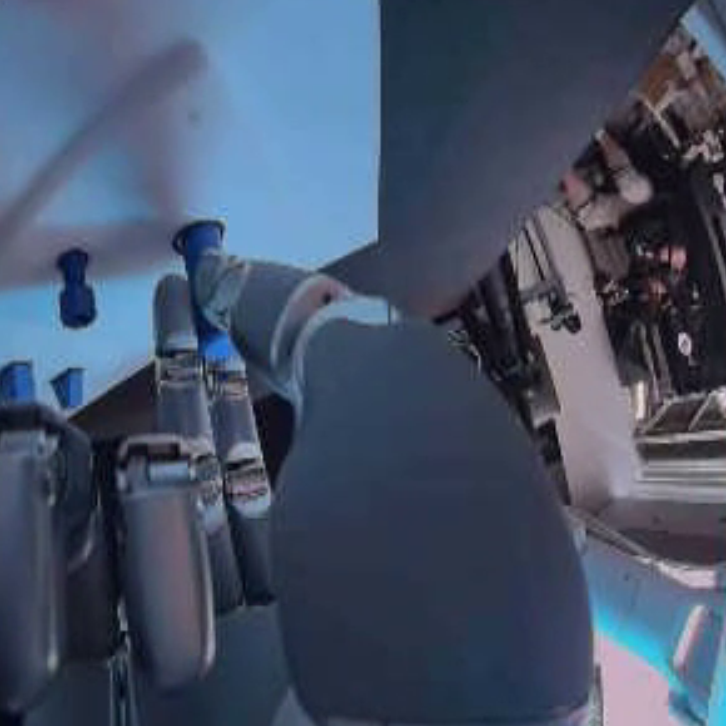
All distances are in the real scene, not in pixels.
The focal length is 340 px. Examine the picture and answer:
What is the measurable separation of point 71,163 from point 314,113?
0.08 meters

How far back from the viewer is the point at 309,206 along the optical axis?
6.06 inches

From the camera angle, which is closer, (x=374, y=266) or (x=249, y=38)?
(x=249, y=38)

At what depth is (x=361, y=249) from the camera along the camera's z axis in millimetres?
229

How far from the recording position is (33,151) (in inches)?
2.08

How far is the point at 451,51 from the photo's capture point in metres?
0.10

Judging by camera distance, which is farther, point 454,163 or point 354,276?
point 354,276

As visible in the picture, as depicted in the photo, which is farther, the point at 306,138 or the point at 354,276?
the point at 354,276

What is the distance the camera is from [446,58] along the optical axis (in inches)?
4.23

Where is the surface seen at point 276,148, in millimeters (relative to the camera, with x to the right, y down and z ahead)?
(-29, -63, 111)

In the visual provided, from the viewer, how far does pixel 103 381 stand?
0.615 feet

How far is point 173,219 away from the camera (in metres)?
0.11

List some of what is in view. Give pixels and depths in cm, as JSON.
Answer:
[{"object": "loose peg", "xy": [78, 289], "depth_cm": 8.4}]

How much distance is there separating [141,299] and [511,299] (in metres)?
0.58

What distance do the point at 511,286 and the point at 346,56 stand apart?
0.56 m

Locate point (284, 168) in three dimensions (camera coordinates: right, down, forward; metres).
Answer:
(-0.029, -0.061, 0.122)

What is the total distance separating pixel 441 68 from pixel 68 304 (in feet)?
0.49

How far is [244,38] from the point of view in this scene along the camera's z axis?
7.0 centimetres
